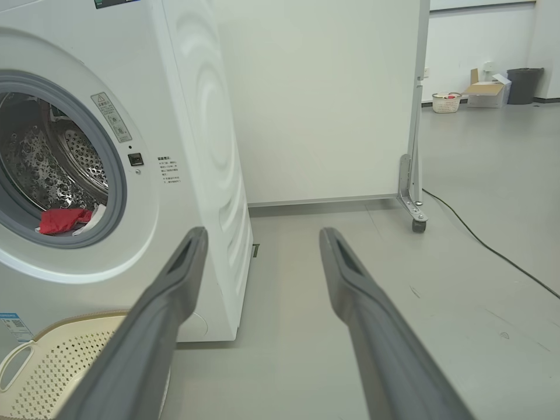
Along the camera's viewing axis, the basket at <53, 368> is 53 centimetres out.
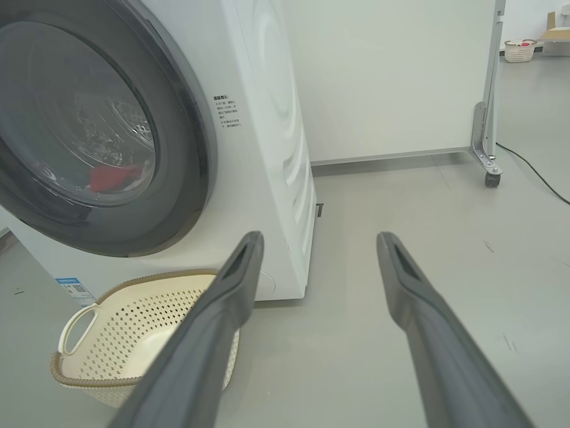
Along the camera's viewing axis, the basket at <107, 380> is 43 centimetres out.
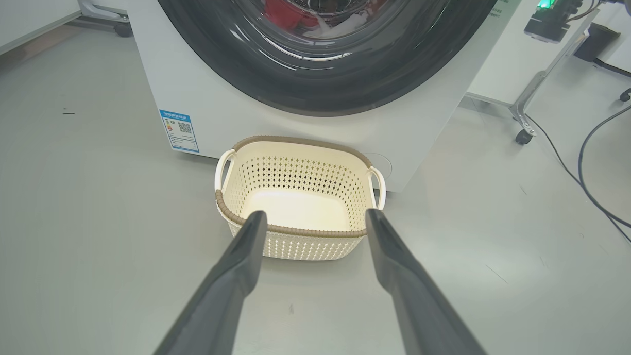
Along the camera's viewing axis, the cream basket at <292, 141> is 53 centimetres out.
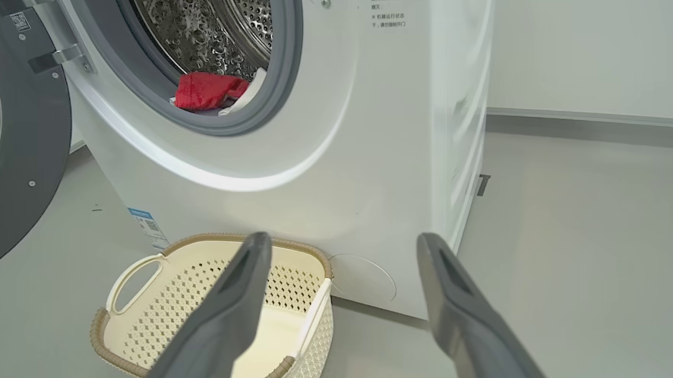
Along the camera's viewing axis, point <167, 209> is 64 centimetres out.
